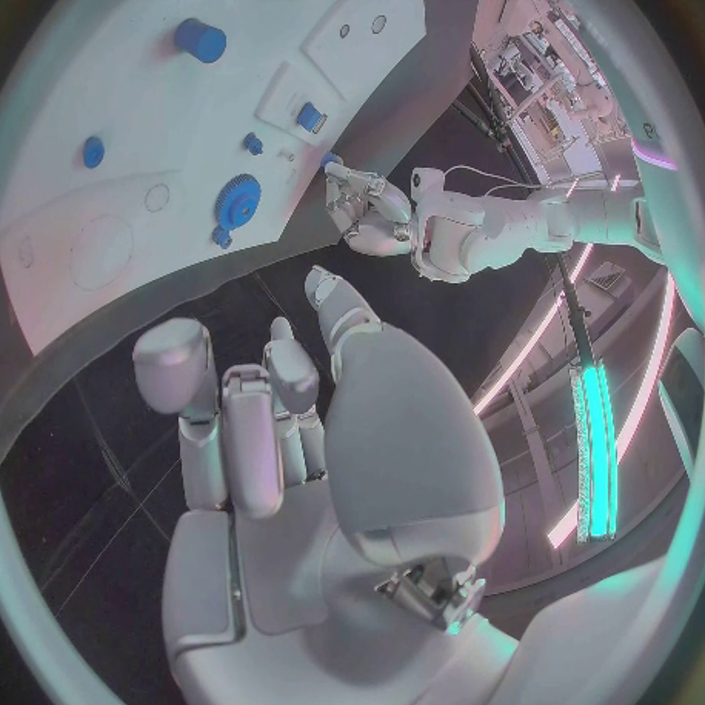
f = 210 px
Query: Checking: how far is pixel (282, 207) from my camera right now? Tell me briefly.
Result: About 30.8 centimetres from the camera.
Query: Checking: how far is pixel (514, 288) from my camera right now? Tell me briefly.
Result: About 102.7 centimetres from the camera.
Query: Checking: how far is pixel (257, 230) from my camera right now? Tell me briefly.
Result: About 29.8 centimetres from the camera.
